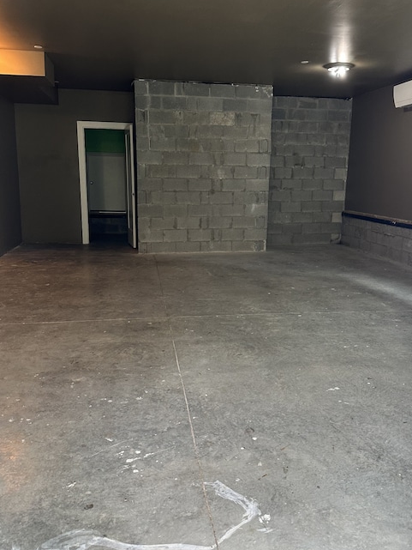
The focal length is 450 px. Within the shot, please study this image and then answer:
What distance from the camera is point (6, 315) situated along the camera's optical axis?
3938 mm

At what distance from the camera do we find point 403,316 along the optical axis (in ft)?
12.9

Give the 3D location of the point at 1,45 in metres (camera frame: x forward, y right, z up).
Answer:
(4.92, -2.20, 2.48)

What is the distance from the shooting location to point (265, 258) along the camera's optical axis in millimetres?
6745

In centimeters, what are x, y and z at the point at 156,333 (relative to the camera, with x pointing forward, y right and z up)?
(349, -38, -45)

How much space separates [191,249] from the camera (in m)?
7.19

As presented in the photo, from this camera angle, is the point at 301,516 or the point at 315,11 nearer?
the point at 301,516

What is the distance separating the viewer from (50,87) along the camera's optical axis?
601 cm

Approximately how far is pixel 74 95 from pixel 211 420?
22.2 feet

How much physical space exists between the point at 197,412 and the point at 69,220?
246 inches

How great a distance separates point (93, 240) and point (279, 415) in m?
6.86

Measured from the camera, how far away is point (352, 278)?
5.44 meters

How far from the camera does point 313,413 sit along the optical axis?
2313 mm

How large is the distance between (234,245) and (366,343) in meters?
4.21

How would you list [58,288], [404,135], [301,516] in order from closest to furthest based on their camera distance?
[301,516], [58,288], [404,135]

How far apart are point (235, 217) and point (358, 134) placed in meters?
2.61

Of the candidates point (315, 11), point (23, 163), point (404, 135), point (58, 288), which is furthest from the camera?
point (23, 163)

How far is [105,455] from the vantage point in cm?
198

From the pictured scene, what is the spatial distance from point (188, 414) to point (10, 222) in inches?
231

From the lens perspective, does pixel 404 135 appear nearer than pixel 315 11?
No

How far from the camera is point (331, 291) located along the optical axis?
15.8 feet

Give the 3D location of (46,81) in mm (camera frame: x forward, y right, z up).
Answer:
(5527, -1932, 2356)

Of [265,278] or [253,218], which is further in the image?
[253,218]
